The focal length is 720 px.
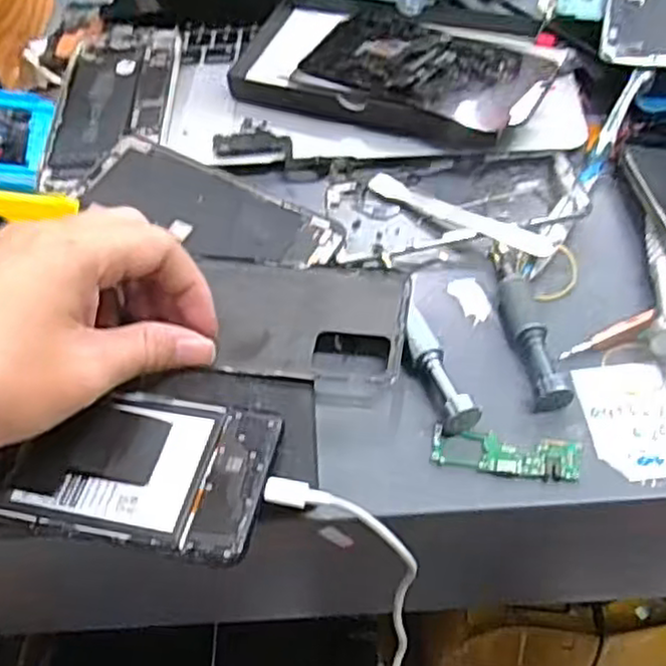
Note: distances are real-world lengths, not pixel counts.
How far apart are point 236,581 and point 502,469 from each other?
513mm

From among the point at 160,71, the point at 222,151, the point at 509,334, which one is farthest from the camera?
the point at 160,71

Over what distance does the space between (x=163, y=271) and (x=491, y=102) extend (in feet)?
0.71

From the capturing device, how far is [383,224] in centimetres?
41.5

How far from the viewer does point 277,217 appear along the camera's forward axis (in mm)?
418

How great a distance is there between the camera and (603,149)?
418mm

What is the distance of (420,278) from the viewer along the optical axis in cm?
38.8

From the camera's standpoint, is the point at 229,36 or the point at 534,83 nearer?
the point at 534,83

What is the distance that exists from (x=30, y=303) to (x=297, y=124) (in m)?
0.25

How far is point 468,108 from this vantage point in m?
0.42

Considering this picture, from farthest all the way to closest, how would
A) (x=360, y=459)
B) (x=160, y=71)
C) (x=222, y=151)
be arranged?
(x=160, y=71) > (x=222, y=151) > (x=360, y=459)

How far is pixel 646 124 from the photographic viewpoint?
44.1 centimetres

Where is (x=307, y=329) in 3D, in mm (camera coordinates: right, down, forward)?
(-12, -1, 352)

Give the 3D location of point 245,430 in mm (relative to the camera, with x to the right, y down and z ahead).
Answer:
(-38, 43, 312)

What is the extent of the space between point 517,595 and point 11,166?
587 millimetres

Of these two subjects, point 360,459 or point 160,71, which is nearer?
point 360,459

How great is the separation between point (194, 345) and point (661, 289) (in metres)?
0.23

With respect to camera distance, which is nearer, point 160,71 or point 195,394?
point 195,394

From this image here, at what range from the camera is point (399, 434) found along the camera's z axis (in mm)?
329

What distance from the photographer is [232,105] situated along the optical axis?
48.3cm

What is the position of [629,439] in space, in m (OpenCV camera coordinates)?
(0.133, 0.048, 0.318)

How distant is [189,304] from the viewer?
340 millimetres
